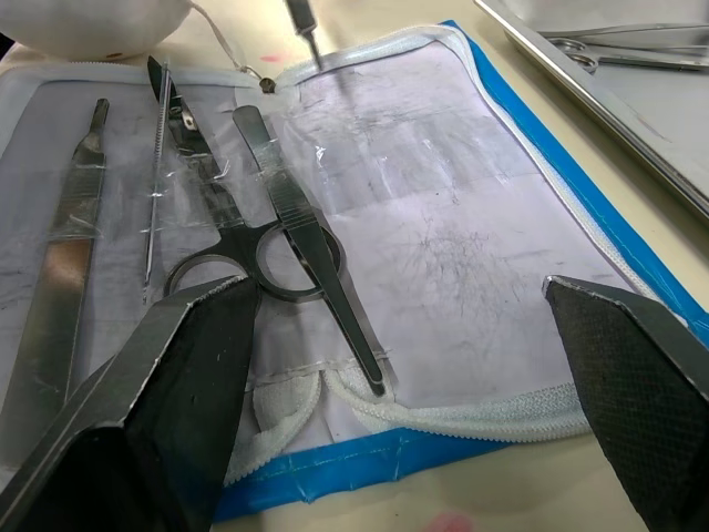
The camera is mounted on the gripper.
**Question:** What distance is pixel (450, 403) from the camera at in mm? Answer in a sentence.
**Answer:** Its depth is about 83 mm.

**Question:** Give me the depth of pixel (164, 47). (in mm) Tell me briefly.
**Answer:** Somewhere near 188 mm.

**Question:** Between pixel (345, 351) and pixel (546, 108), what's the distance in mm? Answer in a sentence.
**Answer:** It's about 122 mm.

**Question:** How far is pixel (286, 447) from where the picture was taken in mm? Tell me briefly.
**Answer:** Around 80 mm.

